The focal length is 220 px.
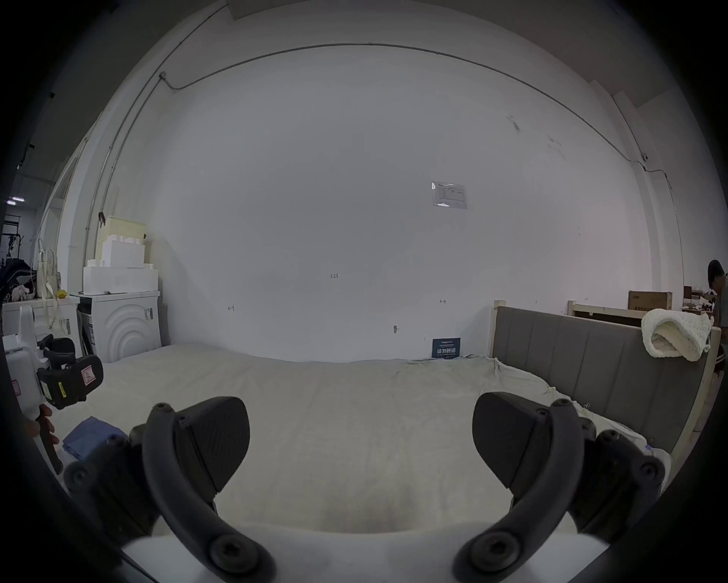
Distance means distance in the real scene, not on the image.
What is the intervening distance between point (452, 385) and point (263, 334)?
1031 mm

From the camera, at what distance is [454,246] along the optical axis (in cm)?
116.8

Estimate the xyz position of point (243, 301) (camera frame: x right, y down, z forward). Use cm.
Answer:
(-72.0, 5.9, 115.4)

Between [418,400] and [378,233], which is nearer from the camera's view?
[418,400]

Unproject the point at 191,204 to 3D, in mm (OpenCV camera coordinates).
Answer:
(-1228, -622, 1127)

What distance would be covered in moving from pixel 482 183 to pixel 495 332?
94.2 cm

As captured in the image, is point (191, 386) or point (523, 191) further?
point (523, 191)

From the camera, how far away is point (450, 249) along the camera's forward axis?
1.169 meters

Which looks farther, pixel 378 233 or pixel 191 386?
pixel 378 233

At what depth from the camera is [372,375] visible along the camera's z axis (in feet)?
3.049

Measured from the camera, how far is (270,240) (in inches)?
45.16

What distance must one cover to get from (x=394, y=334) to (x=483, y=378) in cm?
53.1

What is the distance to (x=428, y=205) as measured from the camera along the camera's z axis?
1.159 meters

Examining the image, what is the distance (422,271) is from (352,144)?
0.892m

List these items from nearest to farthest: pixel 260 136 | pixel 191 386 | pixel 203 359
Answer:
1. pixel 191 386
2. pixel 203 359
3. pixel 260 136

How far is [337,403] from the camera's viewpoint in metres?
0.676

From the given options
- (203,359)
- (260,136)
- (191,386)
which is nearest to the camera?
(191,386)

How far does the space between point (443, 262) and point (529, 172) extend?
109.8cm

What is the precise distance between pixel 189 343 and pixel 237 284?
1.887 ft

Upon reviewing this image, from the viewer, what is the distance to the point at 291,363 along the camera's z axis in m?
1.042

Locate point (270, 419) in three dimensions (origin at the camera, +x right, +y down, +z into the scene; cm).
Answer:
(-28.2, 38.4, 53.6)

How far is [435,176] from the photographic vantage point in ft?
3.786

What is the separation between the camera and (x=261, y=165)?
44.48 inches
